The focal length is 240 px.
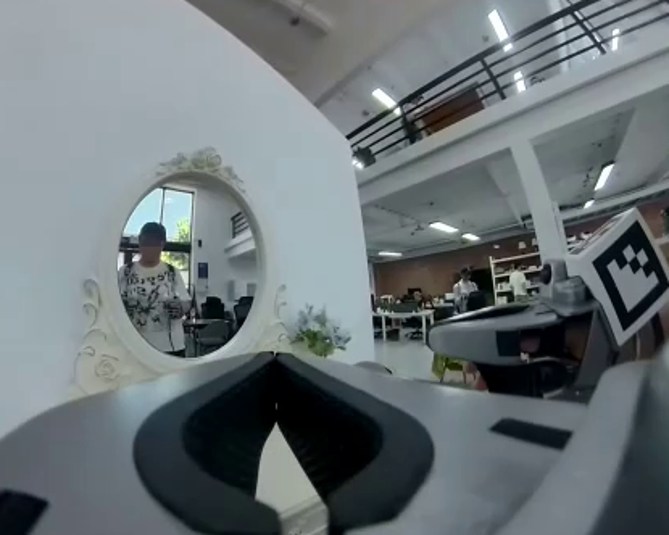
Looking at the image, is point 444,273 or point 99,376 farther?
point 444,273

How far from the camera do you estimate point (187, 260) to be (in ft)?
2.110

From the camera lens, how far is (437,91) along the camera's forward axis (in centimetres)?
323.0

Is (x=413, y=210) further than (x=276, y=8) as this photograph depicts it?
Yes

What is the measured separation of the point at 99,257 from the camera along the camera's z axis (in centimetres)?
43.3

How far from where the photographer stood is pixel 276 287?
84.3 centimetres

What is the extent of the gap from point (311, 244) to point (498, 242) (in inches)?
325.42

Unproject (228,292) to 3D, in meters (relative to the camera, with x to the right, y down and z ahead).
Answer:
(-0.337, 0.087, 0.733)

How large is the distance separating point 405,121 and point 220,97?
3.391m

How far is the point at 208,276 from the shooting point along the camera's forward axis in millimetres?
691

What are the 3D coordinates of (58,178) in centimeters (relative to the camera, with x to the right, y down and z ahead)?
(-70.2, -21.7, 34.9)

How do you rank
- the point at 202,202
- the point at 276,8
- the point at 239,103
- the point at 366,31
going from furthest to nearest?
the point at 366,31 > the point at 276,8 > the point at 239,103 > the point at 202,202

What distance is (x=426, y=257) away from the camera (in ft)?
24.900

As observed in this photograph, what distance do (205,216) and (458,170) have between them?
3190mm

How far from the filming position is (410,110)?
327.6 cm

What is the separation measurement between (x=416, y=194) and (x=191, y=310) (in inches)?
158.37

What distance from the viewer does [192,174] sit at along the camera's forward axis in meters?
0.640

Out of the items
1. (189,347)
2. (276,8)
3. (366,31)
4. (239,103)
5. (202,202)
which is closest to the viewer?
(189,347)

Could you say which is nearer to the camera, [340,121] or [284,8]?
[284,8]

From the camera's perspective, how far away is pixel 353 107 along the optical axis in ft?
15.443

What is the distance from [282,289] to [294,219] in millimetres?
287

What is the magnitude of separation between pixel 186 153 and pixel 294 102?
2.471ft

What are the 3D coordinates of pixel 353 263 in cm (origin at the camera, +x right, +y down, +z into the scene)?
(9.9, -2.0, 125.6)
